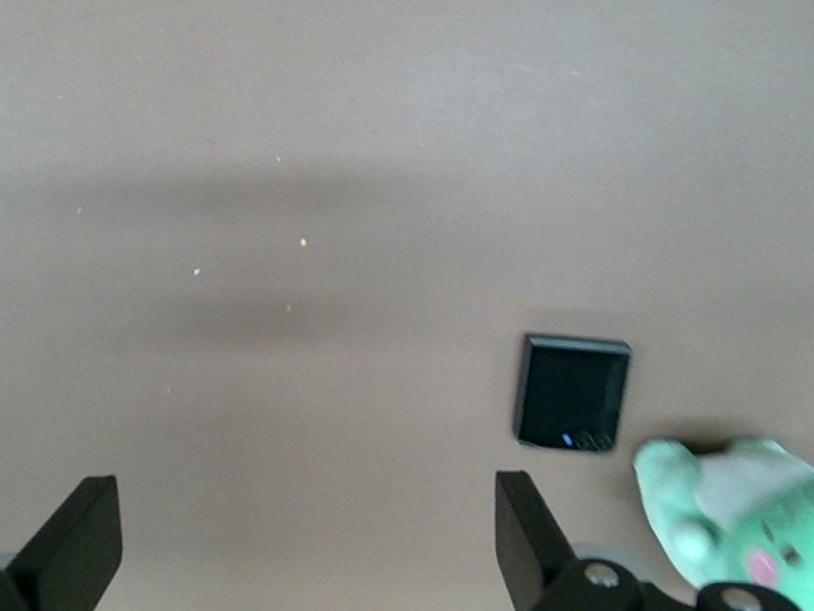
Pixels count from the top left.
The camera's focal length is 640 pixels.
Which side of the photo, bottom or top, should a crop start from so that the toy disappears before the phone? Bottom
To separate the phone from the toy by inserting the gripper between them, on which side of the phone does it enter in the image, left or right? Right
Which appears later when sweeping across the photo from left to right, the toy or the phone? The toy
